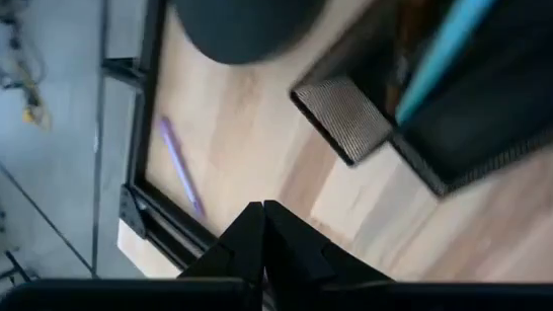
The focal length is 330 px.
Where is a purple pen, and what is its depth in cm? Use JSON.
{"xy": [166, 126], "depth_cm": 39.7}
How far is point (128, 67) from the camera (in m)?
0.379
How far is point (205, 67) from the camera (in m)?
0.334
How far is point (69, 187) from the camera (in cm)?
268.1
